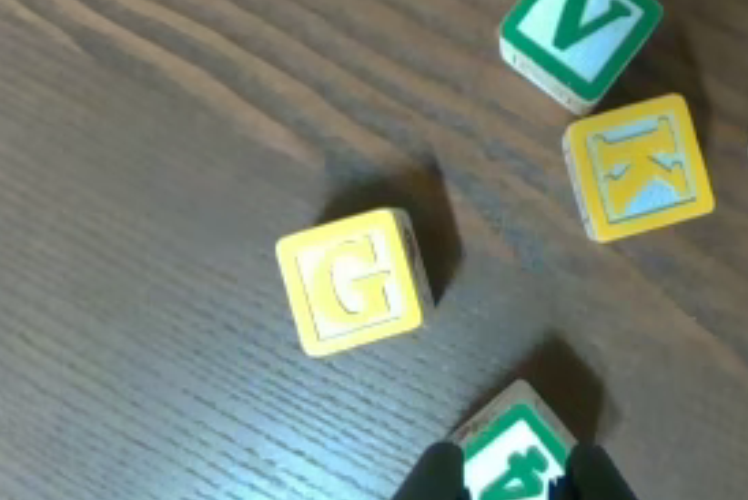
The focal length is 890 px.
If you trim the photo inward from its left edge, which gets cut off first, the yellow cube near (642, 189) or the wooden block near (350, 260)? The wooden block.
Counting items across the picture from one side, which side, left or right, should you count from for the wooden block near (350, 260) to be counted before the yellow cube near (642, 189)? Left.
